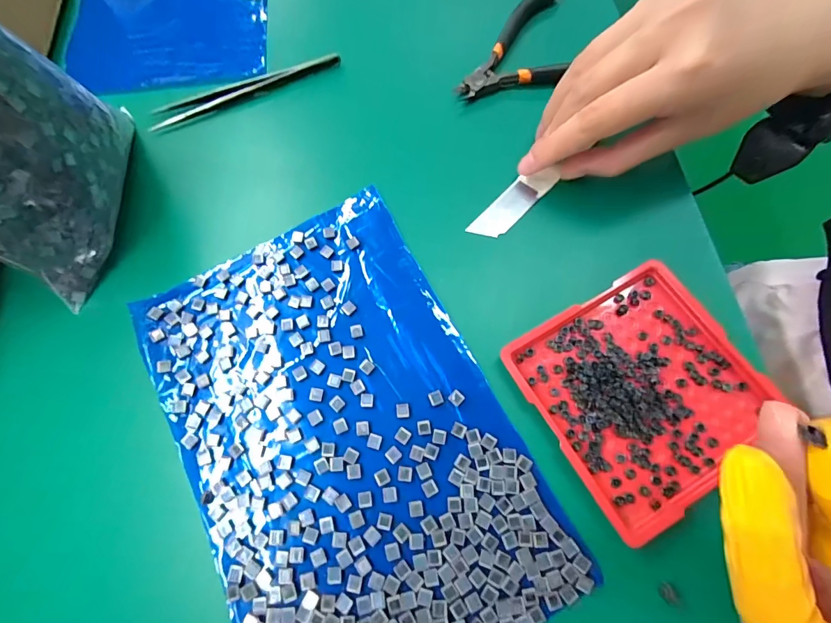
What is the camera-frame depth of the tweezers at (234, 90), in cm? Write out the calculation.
Edges: (150, 128), (340, 57)
Physical span across the view ≈ 13.7 cm
Span in the image = √((340 - 150)² + (128 - 57)²) = 203 px
Focal length ≈ 400 px
Depth = focal length · physical span / span in the image = 400 · 13.7 / 203 = 27.0 cm
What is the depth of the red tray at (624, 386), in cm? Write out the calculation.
Edges: (574, 304), (704, 497)
Physical span across the view ≈ 11.3 cm
Span in the image = √((704 - 574)² + (497 - 304)²) = 233 px
Depth = focal length · physical span / span in the image = 400 · 11.3 / 233 = 19.4 cm
